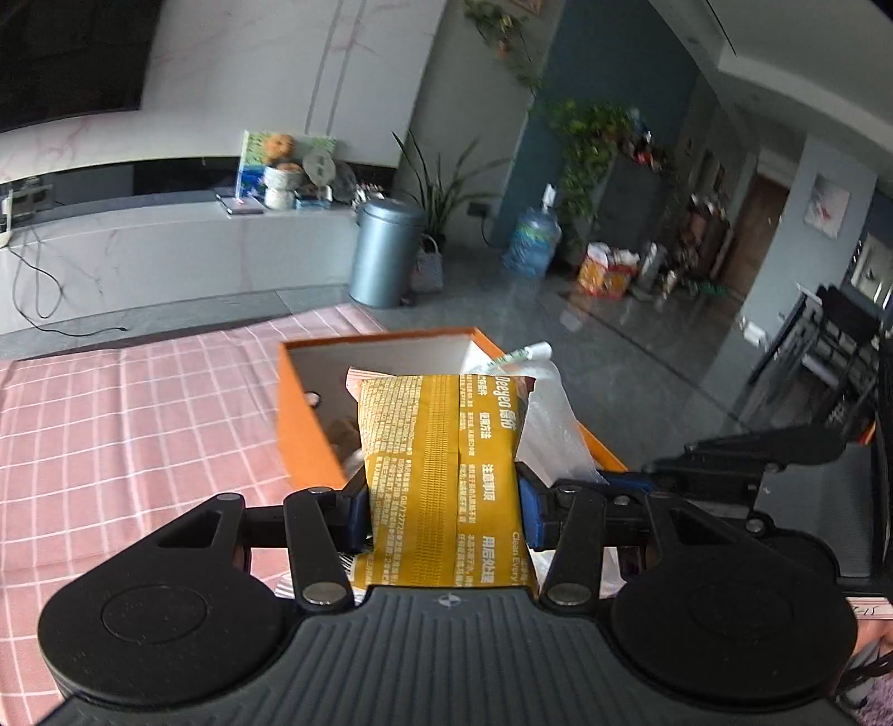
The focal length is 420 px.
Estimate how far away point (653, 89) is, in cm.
248.1
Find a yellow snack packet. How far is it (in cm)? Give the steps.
Location: (438, 437)
Endpoints: (366, 480), (516, 483)
Apparent size = sqrt((516 - 366)^2 + (483 - 480)^2) = 150 px
Real size ≈ 4.4 cm
Distance = focal length * real size / apparent size = 420 * 4.4 / 150 = 12.3 cm
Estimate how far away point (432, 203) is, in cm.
180.5
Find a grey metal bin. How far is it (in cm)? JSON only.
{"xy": [392, 225], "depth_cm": 143.6}
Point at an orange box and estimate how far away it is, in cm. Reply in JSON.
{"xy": [317, 364], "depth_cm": 32.2}
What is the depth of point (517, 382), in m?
0.15
